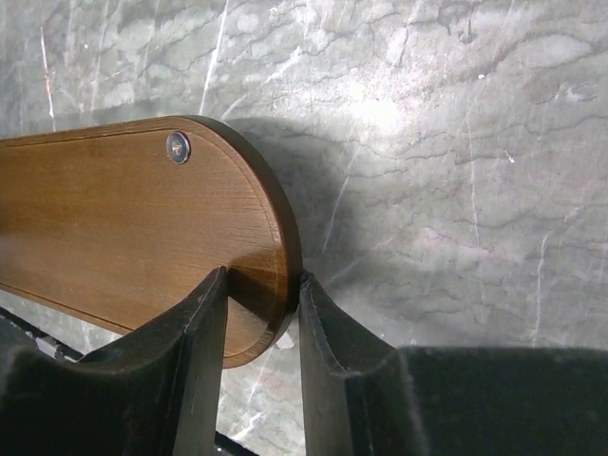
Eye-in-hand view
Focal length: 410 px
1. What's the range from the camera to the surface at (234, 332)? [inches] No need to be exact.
6in
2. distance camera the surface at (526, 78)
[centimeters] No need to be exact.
12cm
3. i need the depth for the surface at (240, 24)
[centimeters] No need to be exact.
16cm
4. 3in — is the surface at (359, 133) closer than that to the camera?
Nope
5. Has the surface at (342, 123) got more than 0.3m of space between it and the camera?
Nope
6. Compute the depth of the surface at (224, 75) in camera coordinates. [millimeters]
170mm
